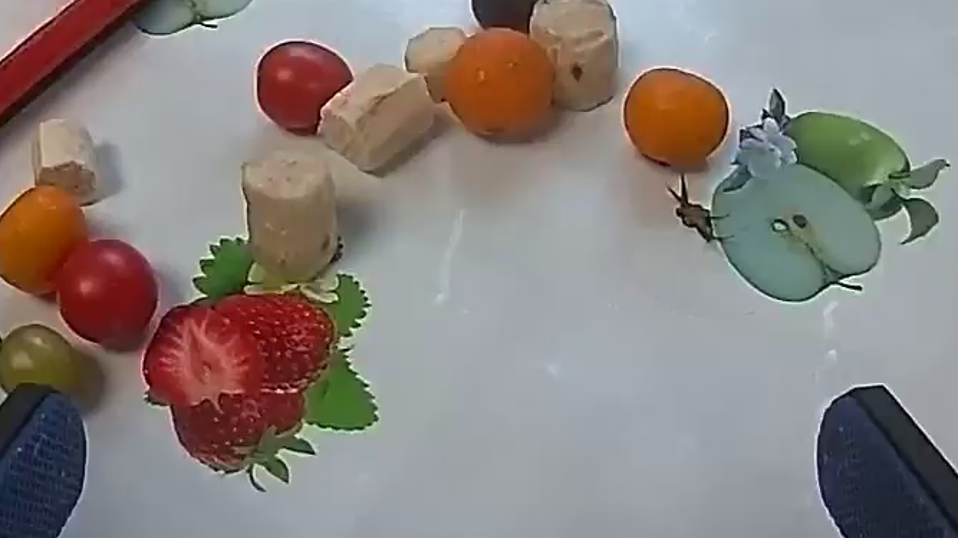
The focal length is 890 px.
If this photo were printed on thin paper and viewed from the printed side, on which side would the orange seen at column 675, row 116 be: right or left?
Right.
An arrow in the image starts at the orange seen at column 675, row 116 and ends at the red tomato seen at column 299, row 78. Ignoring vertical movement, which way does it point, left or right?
Left.
